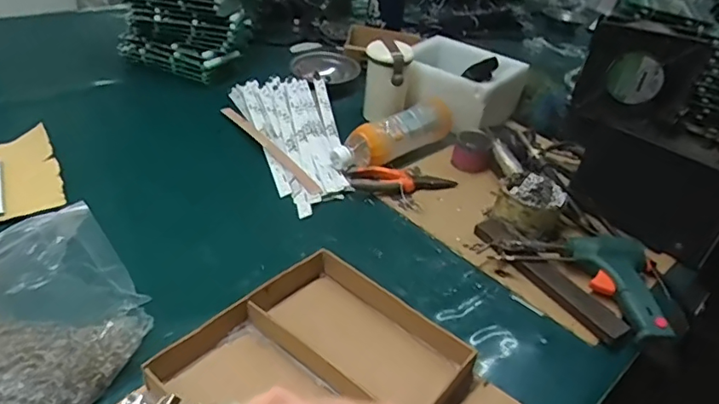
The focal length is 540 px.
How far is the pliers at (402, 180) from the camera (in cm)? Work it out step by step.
Edges: (345, 175), (457, 185)
Real size across the view: about 15.8 cm
Size in pixels = sqrt((457 - 345)^2 + (185 - 175)^2) = 112 px
Depth = focal length * real size / size in pixels = 540 * 15.8 / 112 = 76.2 cm
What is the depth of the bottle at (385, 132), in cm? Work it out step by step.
Edges: (330, 159), (452, 114)
Real size across the view: about 19.2 cm
Size in pixels = sqrt((452 - 330)^2 + (159 - 114)^2) = 130 px
Depth = focal length * real size / size in pixels = 540 * 19.2 / 130 = 79.8 cm
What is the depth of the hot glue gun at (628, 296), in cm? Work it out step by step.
Edges: (594, 236), (674, 337)
Real size across the view: about 14.6 cm
Size in pixels = sqrt((674 - 594)^2 + (337 - 236)^2) = 129 px
Depth = focal length * real size / size in pixels = 540 * 14.6 / 129 = 61.1 cm
